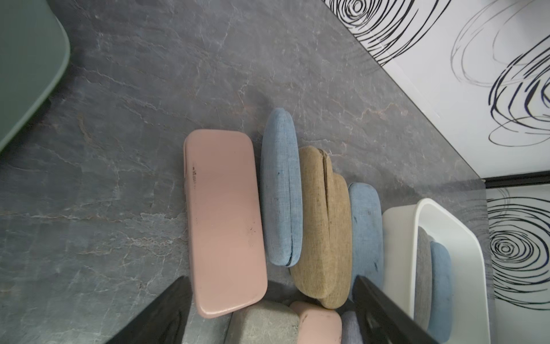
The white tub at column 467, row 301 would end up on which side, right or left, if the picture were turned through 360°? Right
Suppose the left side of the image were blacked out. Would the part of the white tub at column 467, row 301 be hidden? No
